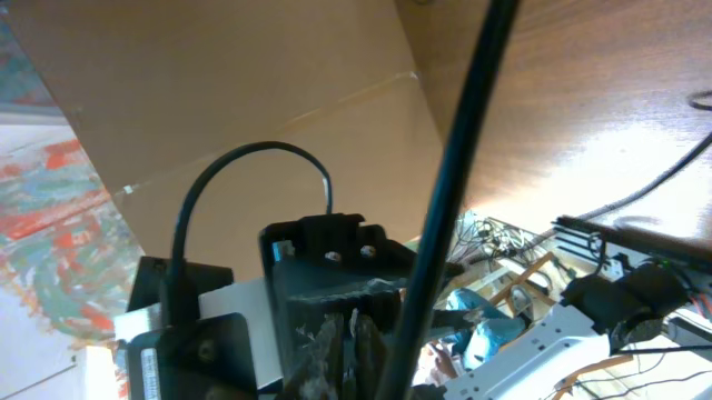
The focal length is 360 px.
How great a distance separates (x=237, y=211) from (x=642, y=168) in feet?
2.46

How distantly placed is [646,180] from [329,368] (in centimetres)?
55.8

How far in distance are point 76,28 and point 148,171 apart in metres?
0.31

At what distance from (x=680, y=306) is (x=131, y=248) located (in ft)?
8.47

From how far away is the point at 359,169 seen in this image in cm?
90.4

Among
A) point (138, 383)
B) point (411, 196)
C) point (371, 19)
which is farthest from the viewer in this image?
point (411, 196)

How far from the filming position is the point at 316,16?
81.8cm

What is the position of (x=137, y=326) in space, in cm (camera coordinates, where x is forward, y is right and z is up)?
(19.0, -11.5, -6.7)

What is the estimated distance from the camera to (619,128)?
0.47 metres

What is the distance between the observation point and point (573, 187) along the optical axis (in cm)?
59.1

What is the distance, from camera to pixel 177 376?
0.13 meters

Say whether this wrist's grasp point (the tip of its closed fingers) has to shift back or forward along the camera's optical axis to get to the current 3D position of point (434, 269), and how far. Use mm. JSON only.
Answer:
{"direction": "back", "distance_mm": 30}

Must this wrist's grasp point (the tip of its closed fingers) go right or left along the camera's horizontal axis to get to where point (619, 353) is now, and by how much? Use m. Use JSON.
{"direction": "right", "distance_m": 0.317}

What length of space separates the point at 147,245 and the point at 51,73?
15.45 inches

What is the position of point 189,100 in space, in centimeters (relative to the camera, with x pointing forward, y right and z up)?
(78.2, -35.5, 21.5)

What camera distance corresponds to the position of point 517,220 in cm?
78.4

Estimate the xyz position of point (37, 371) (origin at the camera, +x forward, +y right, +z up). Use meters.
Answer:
(2.217, -1.951, -1.067)

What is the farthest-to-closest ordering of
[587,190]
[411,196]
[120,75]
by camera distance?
[411,196] > [120,75] > [587,190]

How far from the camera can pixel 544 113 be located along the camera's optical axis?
57.6cm

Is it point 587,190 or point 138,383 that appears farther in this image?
point 587,190

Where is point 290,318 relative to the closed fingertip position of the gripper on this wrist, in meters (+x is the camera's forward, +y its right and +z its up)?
(0.069, -0.028, -0.019)

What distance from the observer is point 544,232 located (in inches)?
28.11

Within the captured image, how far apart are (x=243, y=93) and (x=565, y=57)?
2.049 ft

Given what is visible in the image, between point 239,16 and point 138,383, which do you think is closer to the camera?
point 138,383

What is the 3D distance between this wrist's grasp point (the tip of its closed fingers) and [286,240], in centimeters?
9.9

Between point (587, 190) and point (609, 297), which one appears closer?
point (609, 297)

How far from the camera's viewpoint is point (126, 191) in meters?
0.78
